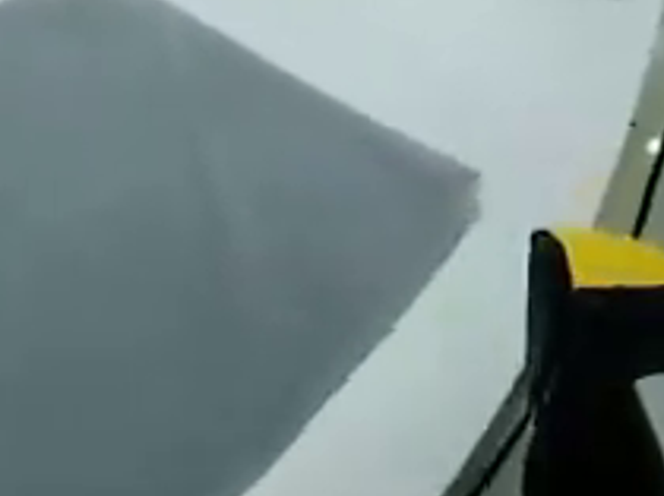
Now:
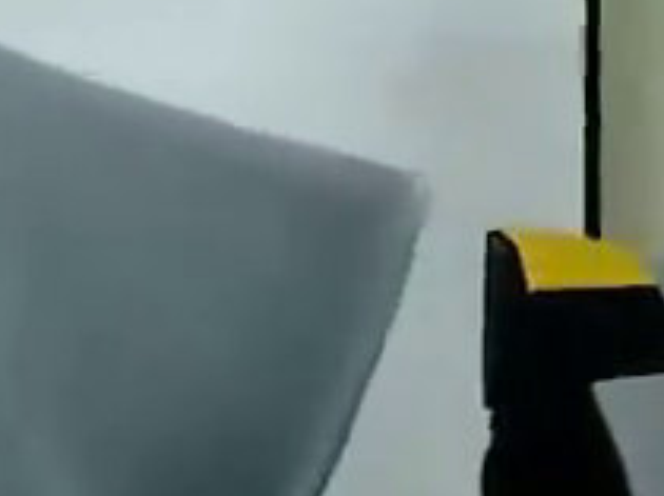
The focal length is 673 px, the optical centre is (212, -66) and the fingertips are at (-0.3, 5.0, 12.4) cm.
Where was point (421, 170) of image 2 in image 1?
[483, 171]
